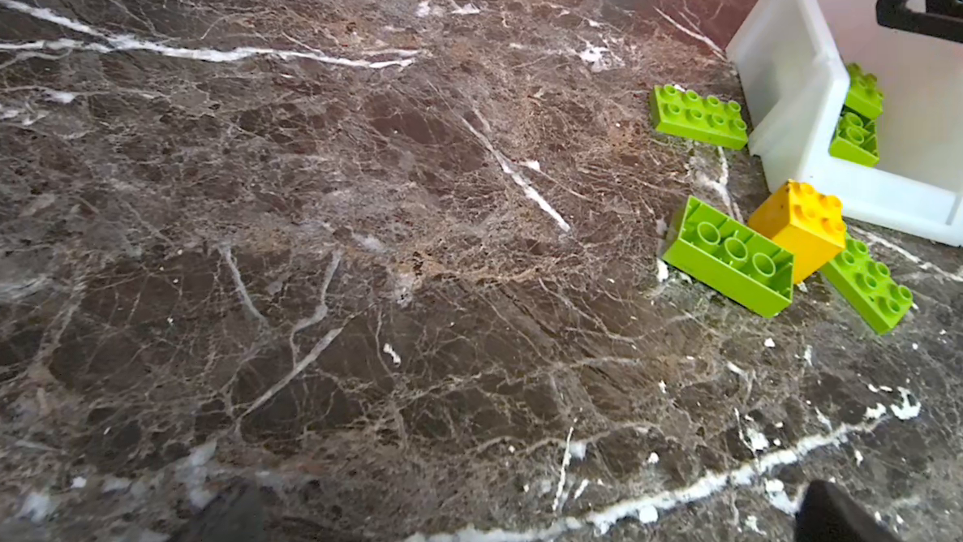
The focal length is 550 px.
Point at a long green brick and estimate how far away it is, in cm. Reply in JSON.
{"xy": [861, 278], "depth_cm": 31.2}
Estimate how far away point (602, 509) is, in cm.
21.5
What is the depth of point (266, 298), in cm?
22.3
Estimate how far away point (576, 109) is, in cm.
34.3
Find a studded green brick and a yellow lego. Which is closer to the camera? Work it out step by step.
Studded green brick: at (688, 116), depth ≈ 35.2 cm
Yellow lego: at (796, 217), depth ≈ 28.5 cm
Compare the depths: 28.5 < 35.2
Answer: yellow lego
